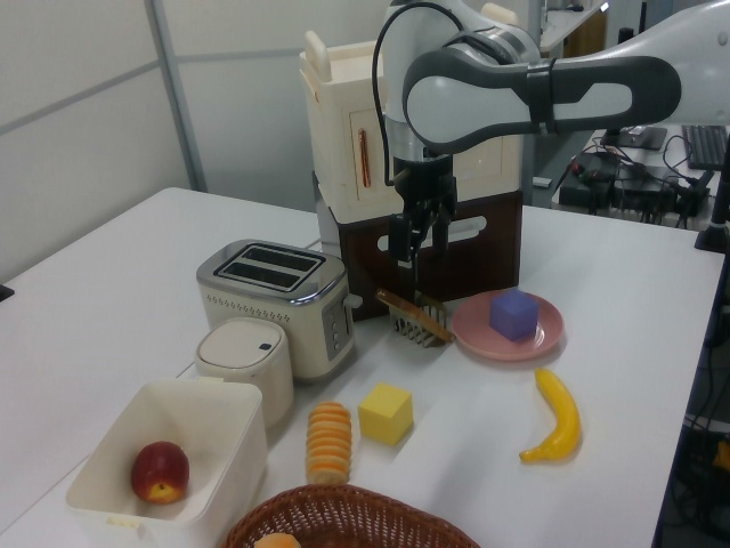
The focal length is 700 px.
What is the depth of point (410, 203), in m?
0.87
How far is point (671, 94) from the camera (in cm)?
58.7
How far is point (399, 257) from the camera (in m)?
0.87
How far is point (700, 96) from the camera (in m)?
0.59
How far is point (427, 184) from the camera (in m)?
0.85
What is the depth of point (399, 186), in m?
0.87
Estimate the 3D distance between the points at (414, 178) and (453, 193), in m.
0.12
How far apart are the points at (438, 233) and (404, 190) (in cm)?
13.1
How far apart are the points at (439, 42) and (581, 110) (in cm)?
20.2
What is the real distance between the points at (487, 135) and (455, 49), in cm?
9.1
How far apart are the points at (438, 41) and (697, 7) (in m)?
0.26
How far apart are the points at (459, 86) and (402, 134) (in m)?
0.17
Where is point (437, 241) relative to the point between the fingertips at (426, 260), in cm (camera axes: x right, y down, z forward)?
1.9, -2.8, 2.9
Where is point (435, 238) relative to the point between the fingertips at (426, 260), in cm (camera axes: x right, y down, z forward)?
1.5, -3.3, 2.8
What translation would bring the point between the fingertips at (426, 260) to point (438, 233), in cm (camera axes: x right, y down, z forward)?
1.9, -3.9, 2.0
